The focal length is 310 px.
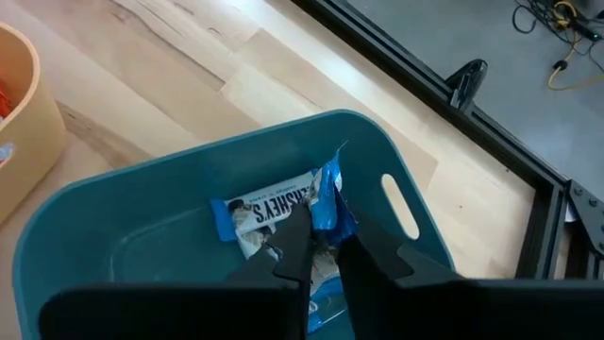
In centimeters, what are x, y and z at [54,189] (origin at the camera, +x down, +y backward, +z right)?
(1.4, -20.8, -16.8)

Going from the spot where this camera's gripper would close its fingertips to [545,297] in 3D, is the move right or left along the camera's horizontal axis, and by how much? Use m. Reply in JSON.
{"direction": "right", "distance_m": 0.018}

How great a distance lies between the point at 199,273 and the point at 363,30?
0.905ft

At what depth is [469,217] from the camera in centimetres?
29.9

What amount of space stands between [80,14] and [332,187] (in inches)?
11.03

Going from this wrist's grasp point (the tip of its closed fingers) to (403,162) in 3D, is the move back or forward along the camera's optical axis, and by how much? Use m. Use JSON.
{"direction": "forward", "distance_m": 0.089}

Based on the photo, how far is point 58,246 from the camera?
0.147 meters

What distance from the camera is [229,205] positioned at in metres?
0.227

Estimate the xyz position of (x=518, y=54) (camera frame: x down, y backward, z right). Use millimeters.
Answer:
(-699, -1866, 1342)

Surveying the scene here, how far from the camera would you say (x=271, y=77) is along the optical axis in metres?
0.286

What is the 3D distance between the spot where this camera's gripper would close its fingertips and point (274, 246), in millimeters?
39

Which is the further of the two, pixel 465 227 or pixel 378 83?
pixel 378 83

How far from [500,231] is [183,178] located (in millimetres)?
302

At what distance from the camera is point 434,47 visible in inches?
65.48

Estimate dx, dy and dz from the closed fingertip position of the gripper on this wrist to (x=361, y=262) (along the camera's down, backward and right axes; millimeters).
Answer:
(4, 34, 5)

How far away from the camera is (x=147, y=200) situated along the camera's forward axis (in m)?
0.183

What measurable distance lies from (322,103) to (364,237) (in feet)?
0.752

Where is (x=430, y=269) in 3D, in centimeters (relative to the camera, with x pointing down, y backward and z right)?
(2.1, -6.2, 2.7)

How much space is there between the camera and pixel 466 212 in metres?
0.300

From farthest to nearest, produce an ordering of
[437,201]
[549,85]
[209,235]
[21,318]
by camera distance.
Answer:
[549,85]
[437,201]
[209,235]
[21,318]

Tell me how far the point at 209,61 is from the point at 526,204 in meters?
0.352

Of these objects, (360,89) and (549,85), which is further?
(549,85)

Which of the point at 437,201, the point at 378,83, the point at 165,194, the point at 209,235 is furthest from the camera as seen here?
the point at 378,83

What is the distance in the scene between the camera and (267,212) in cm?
23.0

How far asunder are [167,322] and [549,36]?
2.744 meters

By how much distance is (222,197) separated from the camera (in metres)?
0.226

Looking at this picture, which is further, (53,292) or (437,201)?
(437,201)
